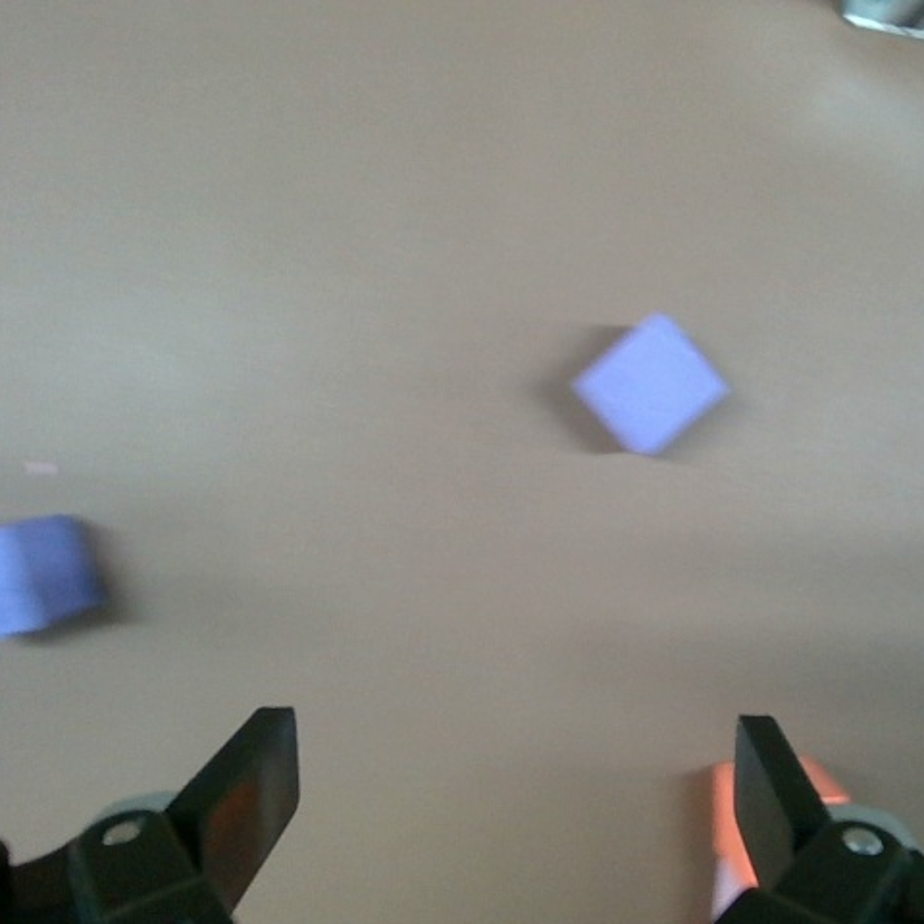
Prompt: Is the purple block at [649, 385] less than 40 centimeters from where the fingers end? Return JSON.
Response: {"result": true}

